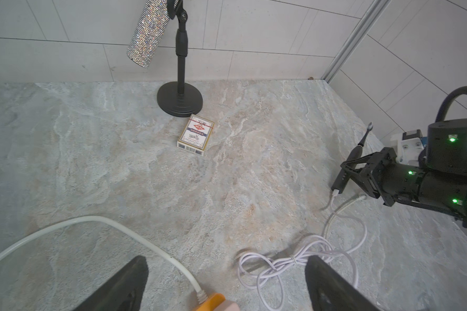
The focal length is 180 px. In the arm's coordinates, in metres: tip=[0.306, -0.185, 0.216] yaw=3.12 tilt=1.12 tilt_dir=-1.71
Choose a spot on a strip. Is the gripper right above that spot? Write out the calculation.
Strip: at (212, 301)
Where the gripper would land: (195, 285)
Offset right in the picture ≈ 0.022 m
Offset up in the picture ≈ -0.017 m
Picture right, in the arm's axes = (cos(yaw), sin(yaw)) = (cos(3.12), sin(3.12)) = (-1.000, 0.022)
Picture up, in the arm's axes = (-sin(yaw), cos(yaw)) = (-0.022, -1.000)
Move = offset right × picture right + offset up × picture up = 0.022 × (-1.000, 0.022) + (-0.017) × (-0.022, -1.000) = (-0.022, 0.017) m
Target = tip + move = (0.306, -0.185) + (-0.022, 0.017) = (0.284, -0.168) m
Length of the move = √((-0.022)² + 0.017²) = 0.028 m
Lined up (within 0.02 m)? 0.028 ≥ 0.02, so no
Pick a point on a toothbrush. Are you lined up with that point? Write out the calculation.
Toothbrush: at (341, 180)
Where the gripper would land: (195, 285)
Offset right in the picture ≈ 0.314 m
Offset up in the picture ≈ 0.194 m
Picture right, in the arm's axes = (cos(yaw), sin(yaw)) = (cos(3.12), sin(3.12)) = (-1.000, 0.022)
Picture up, in the arm's axes = (-sin(yaw), cos(yaw)) = (-0.022, -1.000)
Move = offset right × picture right + offset up × picture up = 0.314 × (-1.000, 0.022) + 0.194 × (-0.022, -1.000) = (-0.318, -0.187) m
Target = tip + move = (0.306, -0.185) + (-0.318, -0.187) = (-0.012, -0.372) m
Length of the move = √((-0.318)² + (-0.187)²) = 0.369 m
Lined up (within 0.02 m)? 0.369 ≥ 0.02, so no
